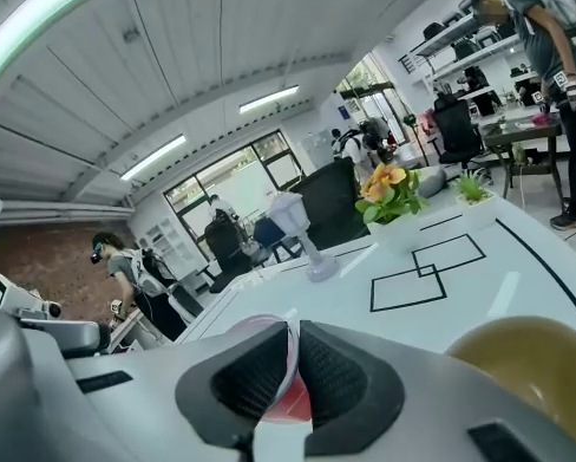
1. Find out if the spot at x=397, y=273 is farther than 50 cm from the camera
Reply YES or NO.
NO
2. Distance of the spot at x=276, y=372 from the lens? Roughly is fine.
8 cm from the camera.
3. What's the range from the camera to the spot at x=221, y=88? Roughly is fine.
Somewhere near 220 cm.
